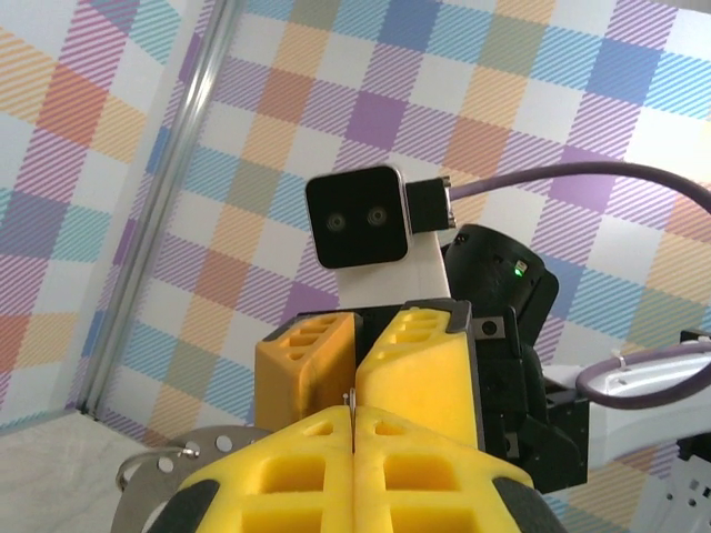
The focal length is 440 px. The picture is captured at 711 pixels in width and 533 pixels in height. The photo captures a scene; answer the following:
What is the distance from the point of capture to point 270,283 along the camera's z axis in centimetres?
78.1

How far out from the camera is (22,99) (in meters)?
0.538

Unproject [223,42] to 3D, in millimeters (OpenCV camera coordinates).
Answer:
(-235, -422, 812)

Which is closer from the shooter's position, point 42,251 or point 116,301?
point 42,251

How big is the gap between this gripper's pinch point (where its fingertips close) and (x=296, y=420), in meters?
0.018

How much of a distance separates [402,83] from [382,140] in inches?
4.09

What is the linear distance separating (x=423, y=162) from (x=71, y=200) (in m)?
0.557

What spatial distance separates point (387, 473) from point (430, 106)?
0.749 m

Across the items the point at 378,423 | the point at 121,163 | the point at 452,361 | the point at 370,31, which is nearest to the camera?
the point at 378,423

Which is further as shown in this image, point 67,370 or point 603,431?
point 67,370

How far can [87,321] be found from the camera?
2.511ft

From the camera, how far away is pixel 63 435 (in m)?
0.667

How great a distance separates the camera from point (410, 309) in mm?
162

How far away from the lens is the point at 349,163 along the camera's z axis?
0.763 metres

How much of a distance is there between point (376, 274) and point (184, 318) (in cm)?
69.7

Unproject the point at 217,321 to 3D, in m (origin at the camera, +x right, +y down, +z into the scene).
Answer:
(-0.241, 0.098, 0.797)

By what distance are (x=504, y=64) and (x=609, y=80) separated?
0.536ft

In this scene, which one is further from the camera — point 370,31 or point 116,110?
point 370,31

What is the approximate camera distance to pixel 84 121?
0.630m

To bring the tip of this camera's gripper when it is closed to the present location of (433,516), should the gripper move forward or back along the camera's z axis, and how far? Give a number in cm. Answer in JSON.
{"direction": "back", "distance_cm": 3.4}

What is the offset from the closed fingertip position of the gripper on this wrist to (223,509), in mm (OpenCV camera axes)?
(-17, -3, -36)

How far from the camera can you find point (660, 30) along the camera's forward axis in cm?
68.0

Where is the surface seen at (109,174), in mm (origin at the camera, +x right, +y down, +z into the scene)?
(-390, -152, 705)

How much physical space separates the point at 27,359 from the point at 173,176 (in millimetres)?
384

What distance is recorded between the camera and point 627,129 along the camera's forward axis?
67.8cm

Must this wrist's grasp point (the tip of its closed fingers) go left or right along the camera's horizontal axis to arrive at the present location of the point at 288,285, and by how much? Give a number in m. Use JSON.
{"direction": "left", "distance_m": 0.108}

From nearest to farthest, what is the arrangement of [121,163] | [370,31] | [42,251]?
[42,251] → [121,163] → [370,31]
